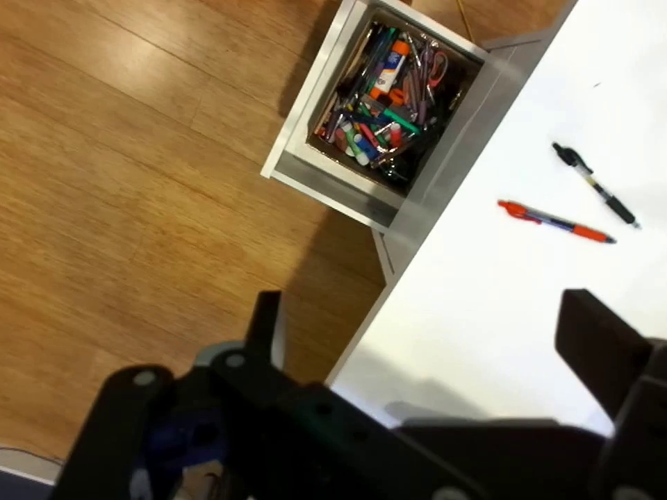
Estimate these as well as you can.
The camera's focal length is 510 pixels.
depth at pixel (x=239, y=273): 1.36 m
lens-to-pixel (x=98, y=176) distance: 1.27 m
pixel (x=297, y=361) camera range: 1.45 m
pixel (x=581, y=237) distance to camera: 0.57 m
straight-line distance pixel (x=239, y=273) to pixel (x=301, y=244): 0.19 m
pixel (x=12, y=56) distance from lens: 1.17 m
3D distance between pixel (x=12, y=56) and pixel (x=98, y=176): 0.32 m
